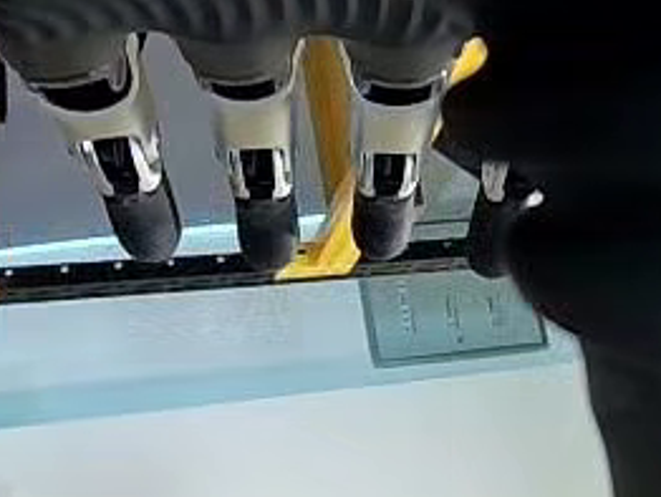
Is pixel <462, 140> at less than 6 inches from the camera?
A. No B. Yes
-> B
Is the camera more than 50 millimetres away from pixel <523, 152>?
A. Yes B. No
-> A
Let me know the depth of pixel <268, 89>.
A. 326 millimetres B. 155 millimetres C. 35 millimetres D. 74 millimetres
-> B
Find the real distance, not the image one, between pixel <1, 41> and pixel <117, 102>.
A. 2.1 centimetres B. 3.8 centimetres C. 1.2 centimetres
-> B
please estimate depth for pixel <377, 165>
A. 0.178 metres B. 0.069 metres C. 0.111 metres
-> A
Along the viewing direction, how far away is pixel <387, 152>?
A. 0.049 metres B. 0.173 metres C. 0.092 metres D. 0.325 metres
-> B
